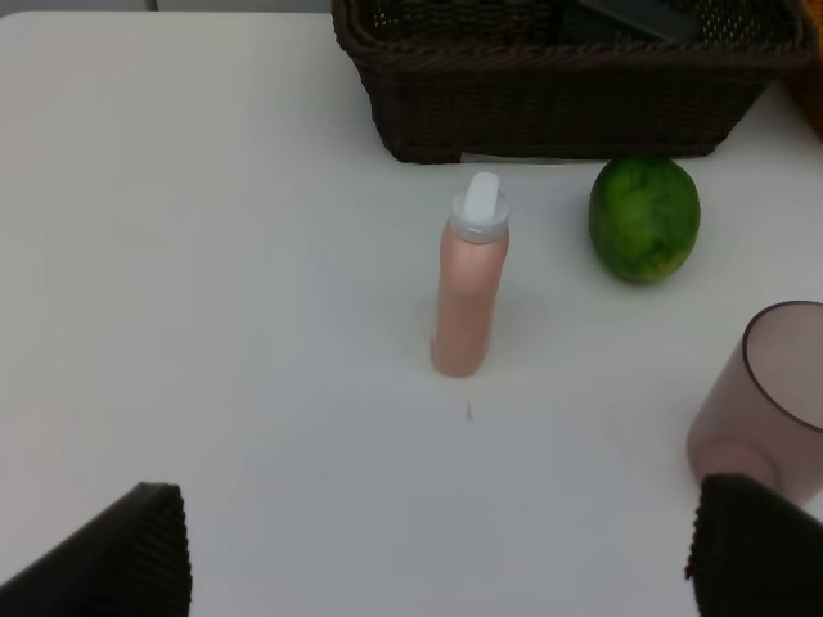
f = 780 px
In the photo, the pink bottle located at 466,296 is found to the right of the gripper.
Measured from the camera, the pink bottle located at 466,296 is 37 centimeters away.
